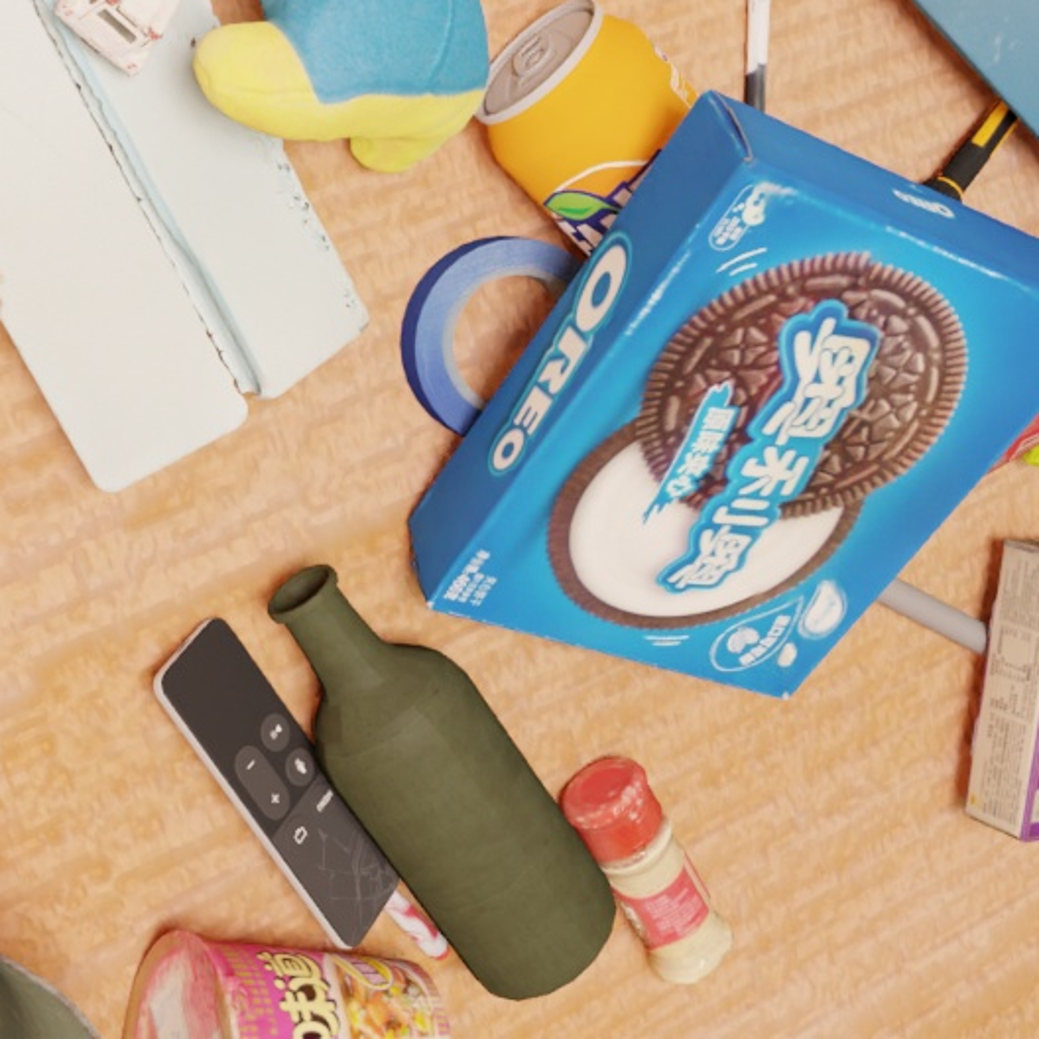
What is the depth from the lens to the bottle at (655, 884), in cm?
82.2
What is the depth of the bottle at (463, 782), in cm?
75.0
